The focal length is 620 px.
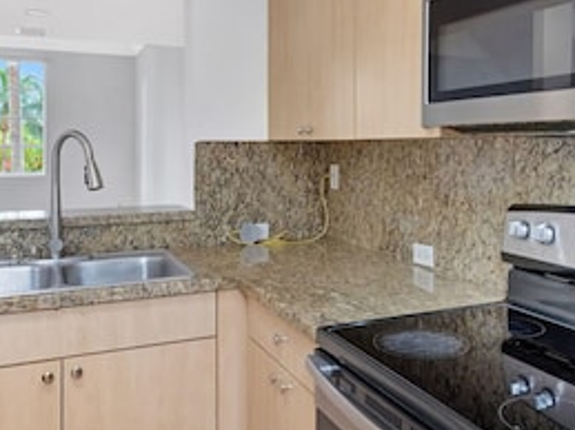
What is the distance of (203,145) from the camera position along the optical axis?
2.66 m

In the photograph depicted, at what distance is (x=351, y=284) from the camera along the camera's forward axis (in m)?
1.90

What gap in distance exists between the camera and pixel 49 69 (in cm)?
757

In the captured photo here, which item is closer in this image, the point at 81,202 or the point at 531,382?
the point at 531,382

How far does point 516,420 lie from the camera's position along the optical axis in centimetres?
98

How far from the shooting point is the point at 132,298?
6.37ft

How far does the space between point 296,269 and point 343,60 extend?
2.37 ft

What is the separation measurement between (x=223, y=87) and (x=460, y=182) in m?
1.12

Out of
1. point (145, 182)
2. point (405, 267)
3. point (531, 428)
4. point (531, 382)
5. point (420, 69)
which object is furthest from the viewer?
point (145, 182)

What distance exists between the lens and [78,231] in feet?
8.04

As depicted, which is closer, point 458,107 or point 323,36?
point 458,107

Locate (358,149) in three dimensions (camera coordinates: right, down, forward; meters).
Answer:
(0.30, -0.28, 2.54)

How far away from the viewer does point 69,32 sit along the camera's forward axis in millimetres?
5586

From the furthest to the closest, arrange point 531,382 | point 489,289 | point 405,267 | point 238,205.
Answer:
point 238,205
point 405,267
point 489,289
point 531,382

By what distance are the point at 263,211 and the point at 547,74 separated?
1.78m

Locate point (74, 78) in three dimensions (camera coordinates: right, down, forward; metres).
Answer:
(-2.56, -1.69, 7.66)

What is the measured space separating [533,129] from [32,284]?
181 centimetres

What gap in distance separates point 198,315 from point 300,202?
92 cm

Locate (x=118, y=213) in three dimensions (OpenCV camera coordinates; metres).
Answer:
(-0.66, -0.02, 2.54)

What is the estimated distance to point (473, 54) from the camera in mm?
1278

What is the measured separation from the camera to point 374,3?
1692mm

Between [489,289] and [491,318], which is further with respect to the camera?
[489,289]

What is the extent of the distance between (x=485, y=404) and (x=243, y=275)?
1.15 metres
